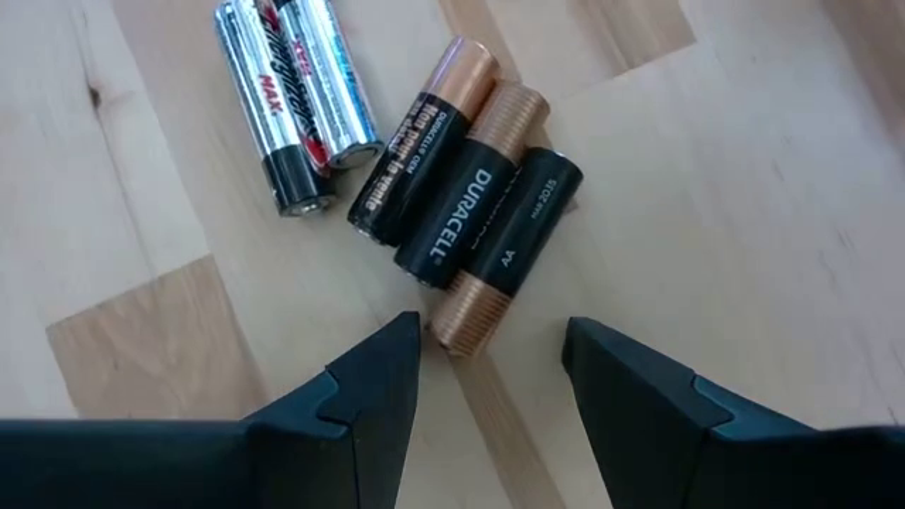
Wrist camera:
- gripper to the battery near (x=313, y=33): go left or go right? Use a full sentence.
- The side of the gripper that the battery near (x=313, y=33) is on is the left.
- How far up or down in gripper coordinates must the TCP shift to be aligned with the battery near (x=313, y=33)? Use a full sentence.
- For the arm to point straight at the battery near (x=313, y=33), its up/down shift in the gripper frame is 2.7 inches up.
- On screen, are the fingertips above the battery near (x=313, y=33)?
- No.
